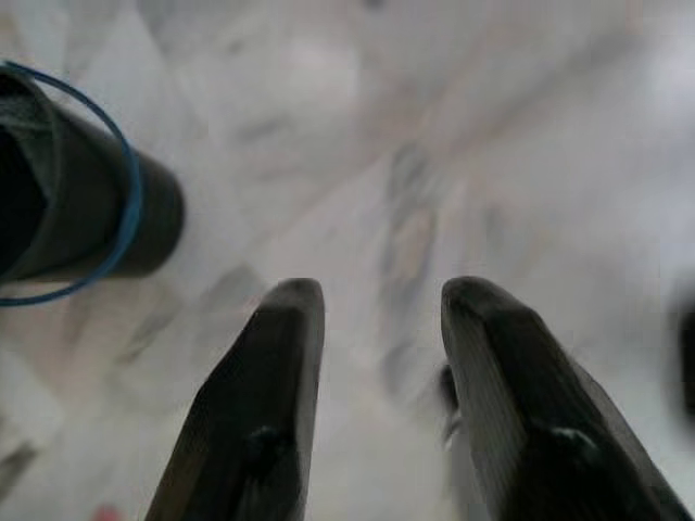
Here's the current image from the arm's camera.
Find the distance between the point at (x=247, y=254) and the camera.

approximately 77.1 cm

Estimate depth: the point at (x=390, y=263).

approximately 66.7 cm

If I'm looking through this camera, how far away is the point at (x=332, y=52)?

approximately 76.2 cm

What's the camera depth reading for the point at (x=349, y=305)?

approximately 68.2 cm

